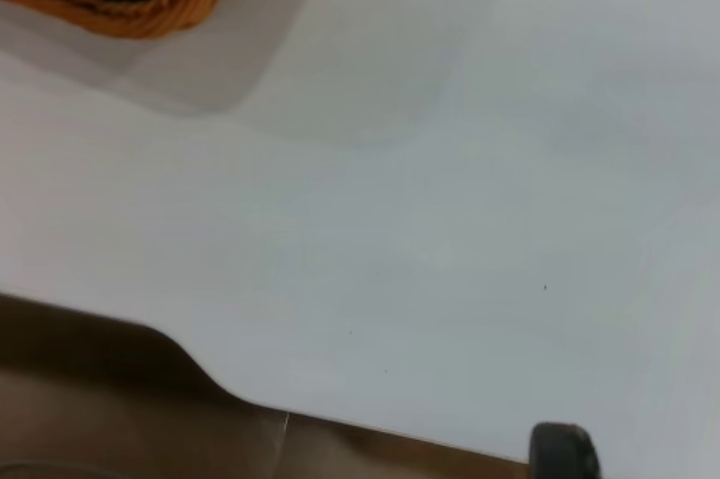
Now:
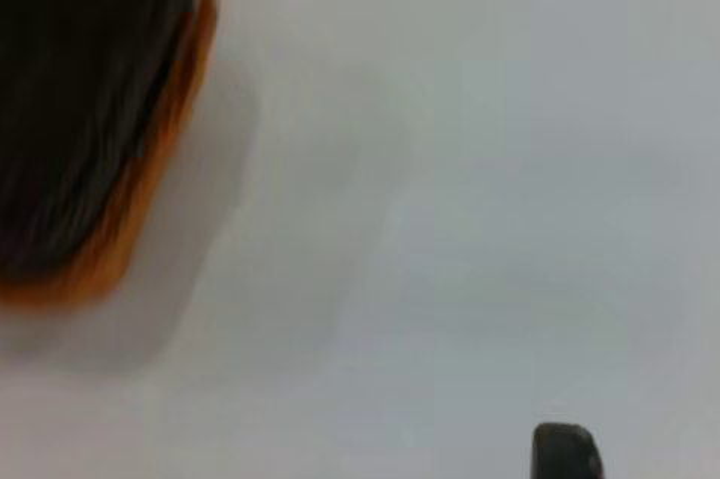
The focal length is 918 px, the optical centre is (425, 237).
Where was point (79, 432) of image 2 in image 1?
[145, 196]
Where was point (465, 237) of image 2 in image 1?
[578, 61]
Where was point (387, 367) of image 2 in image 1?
[470, 188]
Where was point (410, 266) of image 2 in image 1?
[513, 83]
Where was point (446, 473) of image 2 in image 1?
[512, 308]
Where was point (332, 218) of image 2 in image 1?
[437, 12]
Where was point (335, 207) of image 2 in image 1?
[442, 1]
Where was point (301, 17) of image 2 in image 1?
out of view
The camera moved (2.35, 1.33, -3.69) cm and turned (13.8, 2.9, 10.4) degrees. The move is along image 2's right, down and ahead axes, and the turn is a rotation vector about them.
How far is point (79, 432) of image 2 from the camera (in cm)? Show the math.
Match in image 1: (145, 196)
Lens distortion: small
With the camera's turn undone = (145, 196) rotated by (-13.8, -2.9, -10.4) degrees = (103, 478)
Shift in y = 478 − 432 = 46 px
Pixels from centre = 478 − 237 = 241 px
Depth = (focal length × move down − pixels from centre × move ahead) ÷ shift = (918 × 1.33 − 241 × (-3.69)) ÷ 46 = (1220.94 − (-889.29)) ÷ 46 = 2110.23 ÷ 46 = 45.9 cm
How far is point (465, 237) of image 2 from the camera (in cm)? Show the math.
Match in image 1: (578, 61)
Lens distortion: small
With the camera's turn undone = (578, 61) rotated by (-13.8, -2.9, -10.4) degrees = (515, 264)
Shift in x = 515 − 465 = 50 px
Pixels from centre = 515 − 425 = 90 px
Depth = (focal length × move right − pixels from centre × move ahead) ÷ shift = (918 × 2.35 − 90 × (-3.69)) ÷ 50 = (2157.3 − (-332.1)) ÷ 50 = 2489.4 ÷ 50 = 49.8 cm
